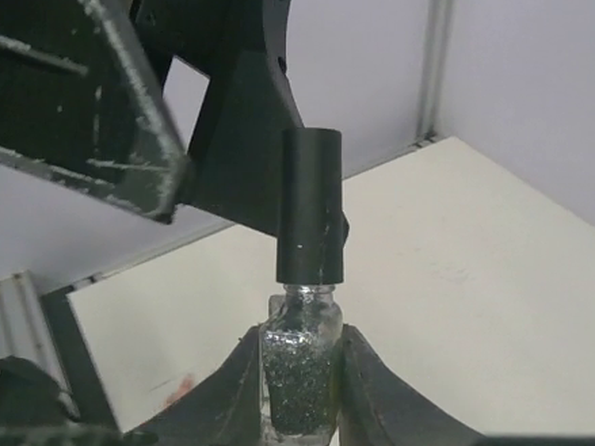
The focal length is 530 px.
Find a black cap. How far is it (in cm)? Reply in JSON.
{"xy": [312, 216], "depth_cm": 12.3}
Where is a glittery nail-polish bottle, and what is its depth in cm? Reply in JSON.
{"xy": [300, 336], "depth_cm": 11.9}
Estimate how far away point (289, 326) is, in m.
0.121
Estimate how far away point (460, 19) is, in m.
0.838
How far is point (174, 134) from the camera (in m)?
0.109
